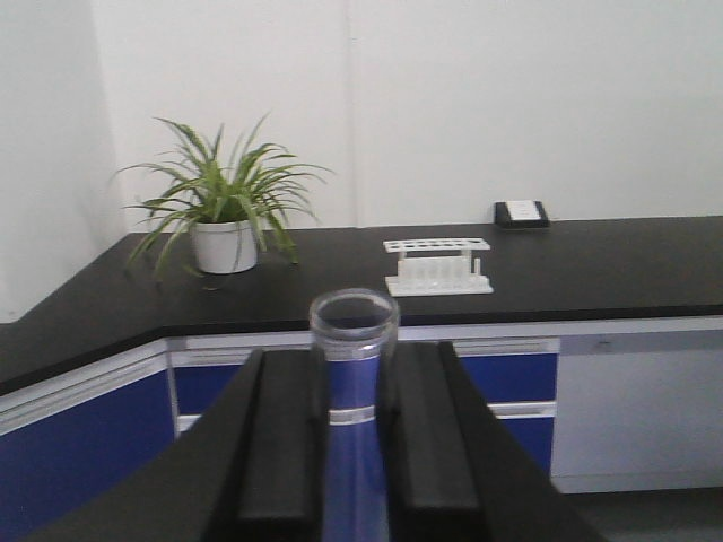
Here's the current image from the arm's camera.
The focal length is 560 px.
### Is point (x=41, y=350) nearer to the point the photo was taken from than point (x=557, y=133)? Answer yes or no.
yes

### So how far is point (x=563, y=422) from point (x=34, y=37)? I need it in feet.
5.3 ft

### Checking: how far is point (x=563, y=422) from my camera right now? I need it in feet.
5.1 ft

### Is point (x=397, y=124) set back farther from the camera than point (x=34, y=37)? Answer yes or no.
yes

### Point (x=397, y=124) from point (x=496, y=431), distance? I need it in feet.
5.5 ft

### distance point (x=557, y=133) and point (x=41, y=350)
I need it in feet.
4.9 ft

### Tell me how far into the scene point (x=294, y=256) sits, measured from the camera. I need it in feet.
4.6 ft

